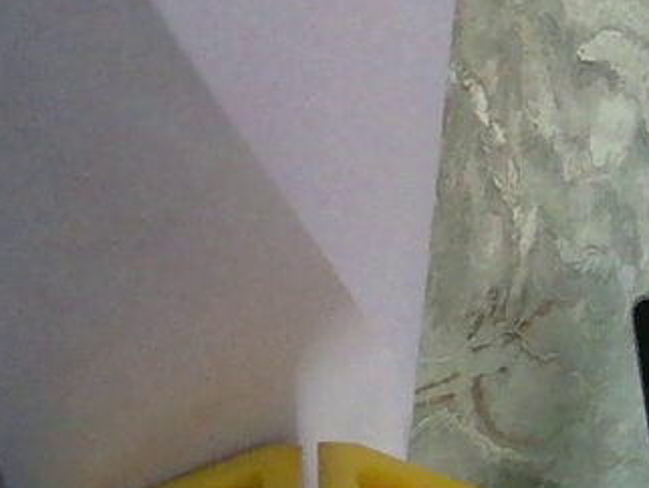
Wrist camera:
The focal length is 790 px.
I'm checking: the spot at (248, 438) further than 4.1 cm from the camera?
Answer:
yep
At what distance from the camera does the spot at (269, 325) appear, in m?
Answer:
The spot at (269, 325) sits about 0.084 m away.
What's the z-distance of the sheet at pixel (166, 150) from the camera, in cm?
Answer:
That's 6.8 cm.
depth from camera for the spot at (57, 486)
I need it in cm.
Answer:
About 7.1 cm.
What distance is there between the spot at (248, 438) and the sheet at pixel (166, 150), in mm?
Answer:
~35 mm
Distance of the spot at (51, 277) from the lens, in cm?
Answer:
6.4 cm from the camera.
